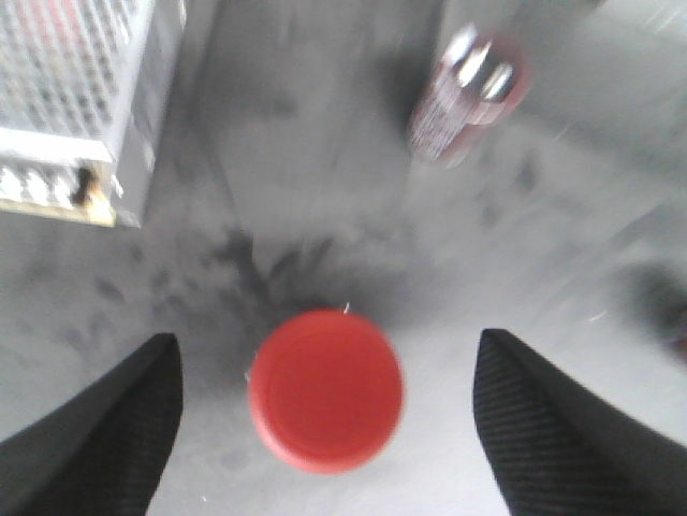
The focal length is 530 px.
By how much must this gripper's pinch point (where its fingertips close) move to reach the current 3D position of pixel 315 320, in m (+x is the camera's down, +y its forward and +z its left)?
(-0.008, 0.015, 0.004)

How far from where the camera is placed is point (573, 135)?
0.23 m

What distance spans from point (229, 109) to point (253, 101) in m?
0.01

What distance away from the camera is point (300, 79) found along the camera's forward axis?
225 mm

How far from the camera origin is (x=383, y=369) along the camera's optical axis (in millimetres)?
132

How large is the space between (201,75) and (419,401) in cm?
15.9

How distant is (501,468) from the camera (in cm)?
10.7

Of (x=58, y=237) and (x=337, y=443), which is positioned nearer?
(x=337, y=443)

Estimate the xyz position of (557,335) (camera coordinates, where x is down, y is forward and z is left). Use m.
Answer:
(0.040, 0.213, -0.090)

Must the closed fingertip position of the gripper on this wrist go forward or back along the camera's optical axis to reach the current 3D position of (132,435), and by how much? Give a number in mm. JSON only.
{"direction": "back", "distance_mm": 31}

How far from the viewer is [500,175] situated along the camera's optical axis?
0.22 metres

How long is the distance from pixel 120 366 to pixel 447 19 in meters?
0.20

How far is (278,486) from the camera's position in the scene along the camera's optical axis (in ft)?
0.65

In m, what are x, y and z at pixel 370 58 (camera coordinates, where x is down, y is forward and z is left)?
(-0.076, 0.228, -0.017)

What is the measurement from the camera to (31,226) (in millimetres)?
209

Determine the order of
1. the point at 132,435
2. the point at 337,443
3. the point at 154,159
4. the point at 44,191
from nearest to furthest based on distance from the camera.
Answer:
the point at 132,435 < the point at 337,443 < the point at 44,191 < the point at 154,159

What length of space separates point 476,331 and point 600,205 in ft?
0.25

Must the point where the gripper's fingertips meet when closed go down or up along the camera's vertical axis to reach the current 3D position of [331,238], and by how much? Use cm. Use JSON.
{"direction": "up", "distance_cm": 2.9}

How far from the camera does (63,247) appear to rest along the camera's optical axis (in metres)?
0.21

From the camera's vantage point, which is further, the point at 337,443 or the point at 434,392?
the point at 434,392

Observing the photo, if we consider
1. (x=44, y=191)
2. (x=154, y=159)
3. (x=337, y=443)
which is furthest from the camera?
(x=154, y=159)

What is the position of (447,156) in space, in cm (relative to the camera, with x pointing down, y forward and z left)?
(-3.2, 21.3, -4.6)

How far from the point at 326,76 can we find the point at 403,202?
63mm

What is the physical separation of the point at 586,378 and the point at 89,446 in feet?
0.63

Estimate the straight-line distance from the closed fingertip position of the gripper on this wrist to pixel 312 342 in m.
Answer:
0.01

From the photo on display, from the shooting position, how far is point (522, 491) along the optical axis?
0.10 metres

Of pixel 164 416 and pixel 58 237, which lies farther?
pixel 58 237
